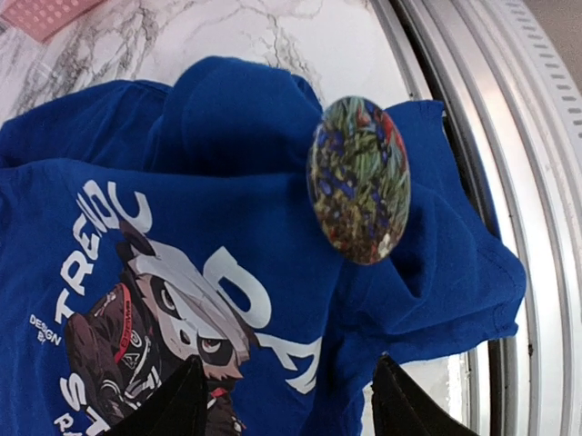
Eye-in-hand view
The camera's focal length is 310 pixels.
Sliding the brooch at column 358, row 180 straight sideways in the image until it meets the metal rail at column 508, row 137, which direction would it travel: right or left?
right

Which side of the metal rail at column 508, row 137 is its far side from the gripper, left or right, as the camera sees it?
right

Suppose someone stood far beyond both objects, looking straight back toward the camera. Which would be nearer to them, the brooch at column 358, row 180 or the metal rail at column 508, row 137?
the metal rail

